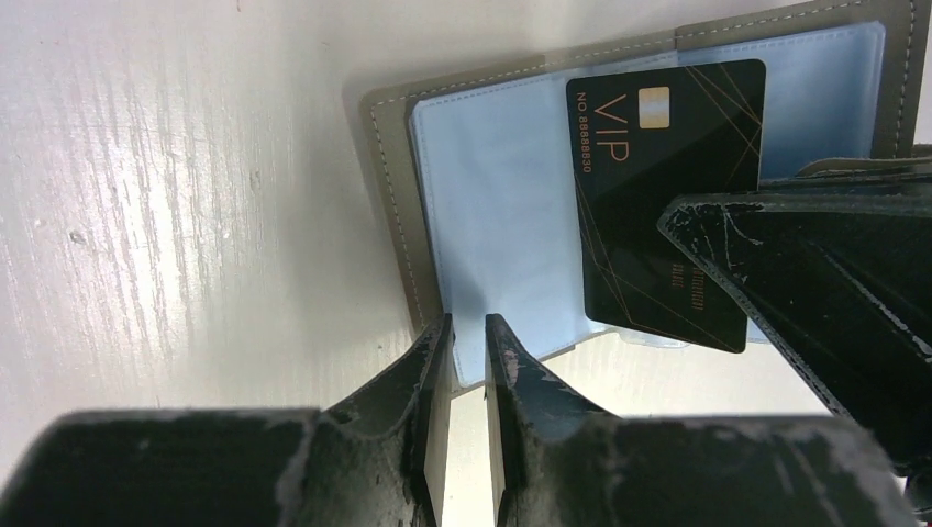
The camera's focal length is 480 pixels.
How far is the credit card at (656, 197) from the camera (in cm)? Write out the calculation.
Real size ≈ 8.2 cm
Edges: (646, 331), (667, 69)
Size in pixels = √((667 - 646)² + (331 - 69)²) = 263 px
Distance from the camera = focal length × real size / size in pixels = 480 × 8.2 / 263 = 15.0 cm
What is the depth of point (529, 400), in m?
0.081
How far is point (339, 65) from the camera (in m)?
0.124
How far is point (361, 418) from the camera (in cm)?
7.2
